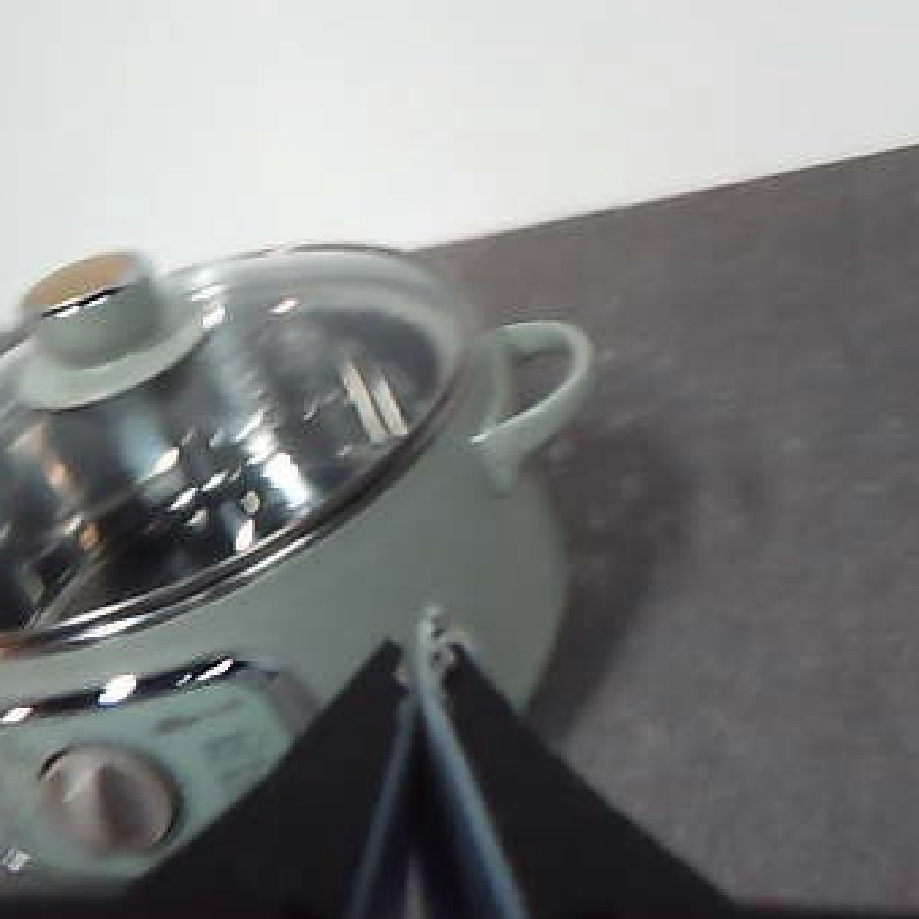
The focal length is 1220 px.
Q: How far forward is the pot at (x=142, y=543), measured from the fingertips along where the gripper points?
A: 37.2 cm in the pointing direction.
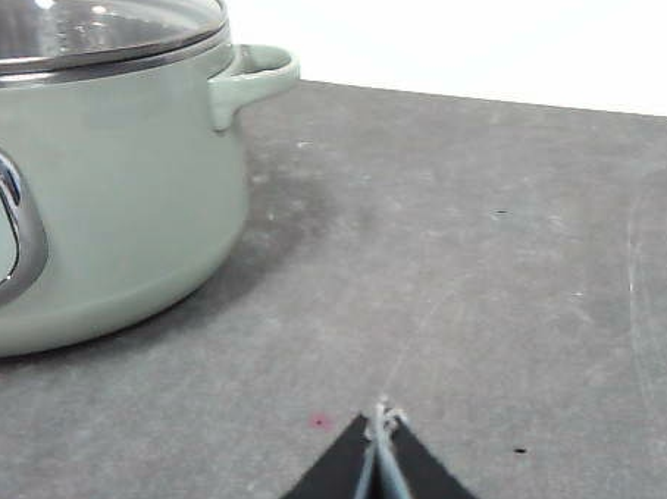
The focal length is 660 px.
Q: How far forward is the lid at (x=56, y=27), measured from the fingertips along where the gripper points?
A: 32.5 cm in the pointing direction.
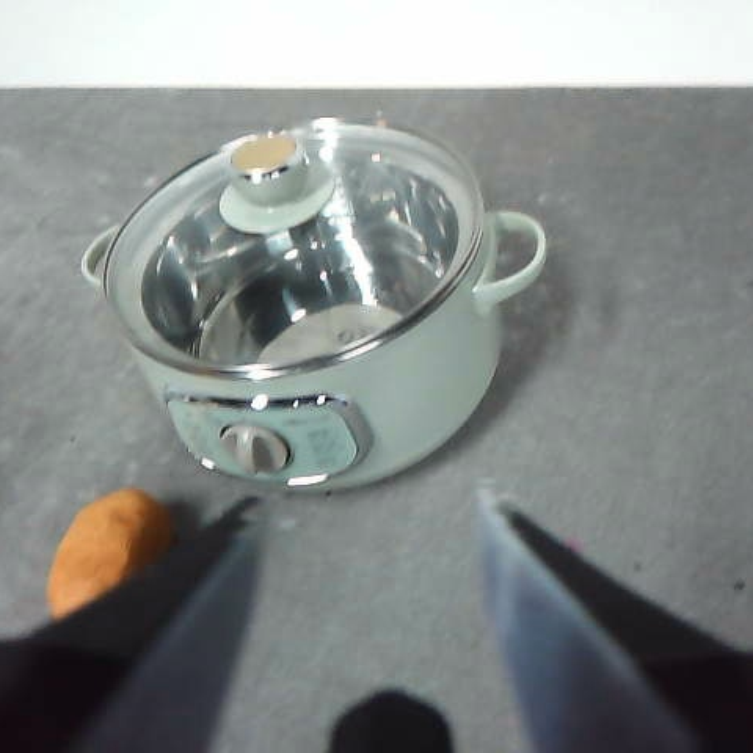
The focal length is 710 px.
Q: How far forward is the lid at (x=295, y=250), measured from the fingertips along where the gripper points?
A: 43.3 cm in the pointing direction.
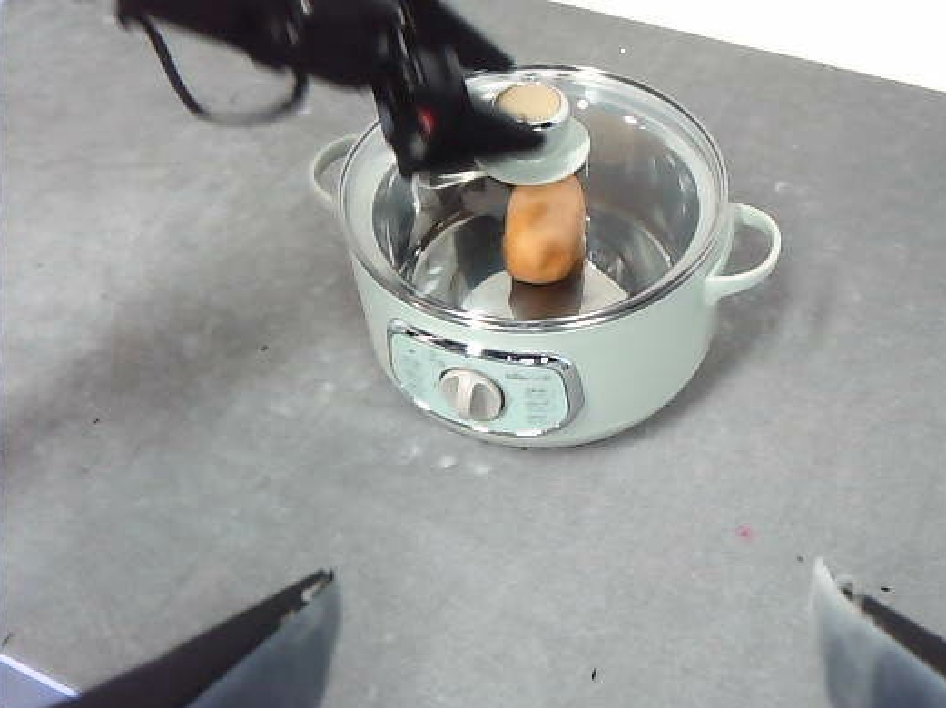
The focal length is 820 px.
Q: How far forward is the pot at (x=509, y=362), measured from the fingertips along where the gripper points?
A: 33.3 cm in the pointing direction.
